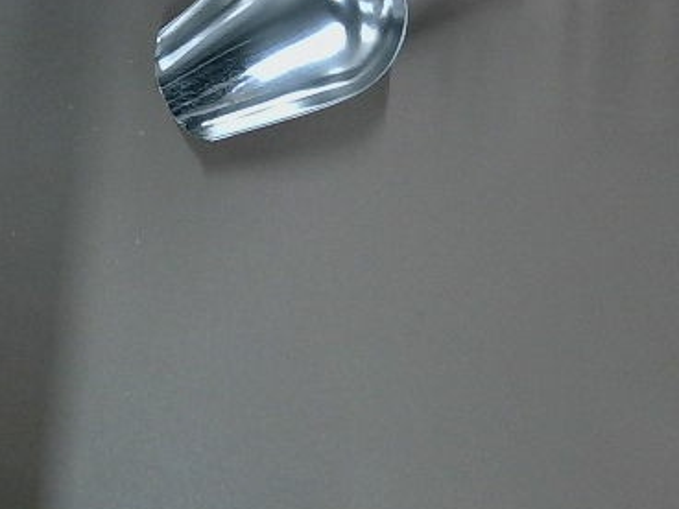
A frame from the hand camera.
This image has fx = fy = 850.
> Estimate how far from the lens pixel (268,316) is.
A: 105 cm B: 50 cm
B
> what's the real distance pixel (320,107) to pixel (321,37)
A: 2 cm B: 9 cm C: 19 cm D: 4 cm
D
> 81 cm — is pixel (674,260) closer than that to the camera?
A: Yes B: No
A
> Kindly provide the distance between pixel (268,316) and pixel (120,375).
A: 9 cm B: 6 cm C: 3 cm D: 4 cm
A
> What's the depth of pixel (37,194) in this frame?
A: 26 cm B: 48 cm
B
